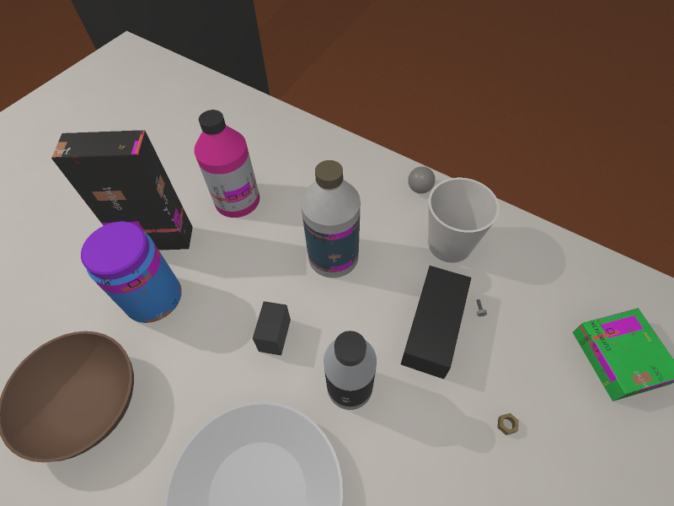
Question: Looking at this photo, what's the depth of the surface at (25, 337)?
A: 21.3 cm
B: 34.9 cm
C: 57.0 cm
D: 93.1 cm
Answer: C

Question: How far off is the surface at (270, 350) from the bottle at (331, 221)?
A: 36.8 cm
B: 17.2 cm
Answer: B

Question: Compute the norm of the vector from the surface at (250, 488) to the box at (436, 322).
A: 26.8 cm
B: 16.0 cm
Answer: A

